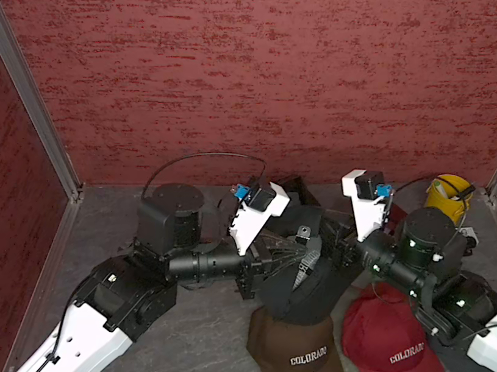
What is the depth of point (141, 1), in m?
0.87
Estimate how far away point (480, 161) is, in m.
1.20
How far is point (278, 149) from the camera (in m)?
1.16
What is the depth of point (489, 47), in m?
0.94
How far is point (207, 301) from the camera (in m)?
1.01
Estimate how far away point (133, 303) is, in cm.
45.5
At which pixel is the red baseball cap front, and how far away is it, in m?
(390, 346), 0.854 m
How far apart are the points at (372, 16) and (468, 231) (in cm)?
58.3
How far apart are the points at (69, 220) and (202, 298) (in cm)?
47.3
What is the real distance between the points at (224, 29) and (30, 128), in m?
0.54
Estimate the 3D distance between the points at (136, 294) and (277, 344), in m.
0.46
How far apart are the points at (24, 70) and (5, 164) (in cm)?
21.4
